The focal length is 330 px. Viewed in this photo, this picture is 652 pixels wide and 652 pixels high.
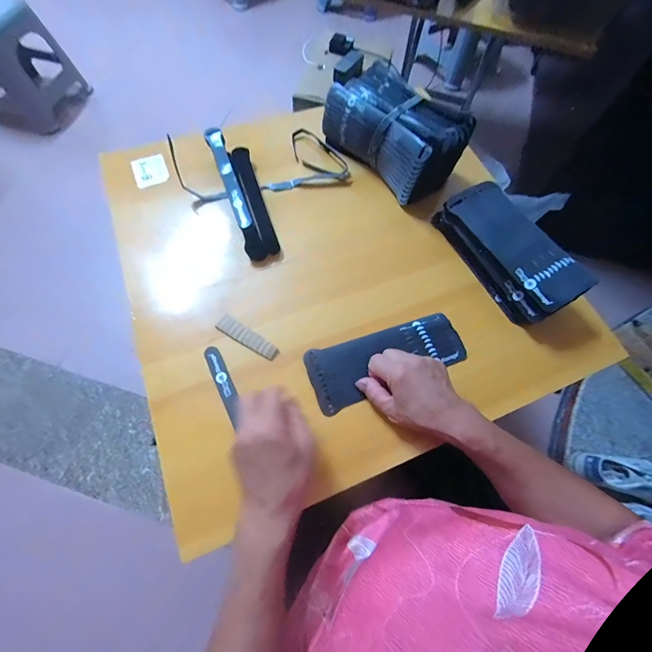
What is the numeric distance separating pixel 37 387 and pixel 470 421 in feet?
3.447

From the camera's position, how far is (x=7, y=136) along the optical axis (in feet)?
4.301

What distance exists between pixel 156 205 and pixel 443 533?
0.548m

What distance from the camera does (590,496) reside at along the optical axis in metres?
0.322

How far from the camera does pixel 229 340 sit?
0.416 m

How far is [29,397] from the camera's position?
33.74 inches

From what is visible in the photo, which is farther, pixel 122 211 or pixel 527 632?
pixel 122 211

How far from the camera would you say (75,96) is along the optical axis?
4.198 feet

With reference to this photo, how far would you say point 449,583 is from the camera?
23.4cm

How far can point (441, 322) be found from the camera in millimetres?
435

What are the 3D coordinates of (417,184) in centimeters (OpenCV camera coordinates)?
(13.2, -20.4, 47.3)

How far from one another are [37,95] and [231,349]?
1470 millimetres

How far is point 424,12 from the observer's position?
0.782 meters

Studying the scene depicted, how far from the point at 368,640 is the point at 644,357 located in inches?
40.73

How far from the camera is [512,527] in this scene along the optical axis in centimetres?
25.6

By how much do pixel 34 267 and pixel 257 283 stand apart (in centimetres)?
134.4

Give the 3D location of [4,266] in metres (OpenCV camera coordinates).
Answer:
(-1.166, -0.216, 1.195)

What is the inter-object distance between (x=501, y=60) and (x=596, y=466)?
1606mm

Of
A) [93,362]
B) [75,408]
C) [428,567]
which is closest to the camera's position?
[428,567]

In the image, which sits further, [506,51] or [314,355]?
[506,51]

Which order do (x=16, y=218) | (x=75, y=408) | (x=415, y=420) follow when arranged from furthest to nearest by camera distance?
1. (x=16, y=218)
2. (x=75, y=408)
3. (x=415, y=420)

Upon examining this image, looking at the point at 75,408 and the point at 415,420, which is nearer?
the point at 415,420

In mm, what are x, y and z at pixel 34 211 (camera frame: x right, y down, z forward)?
(-1169, -458, 1319)
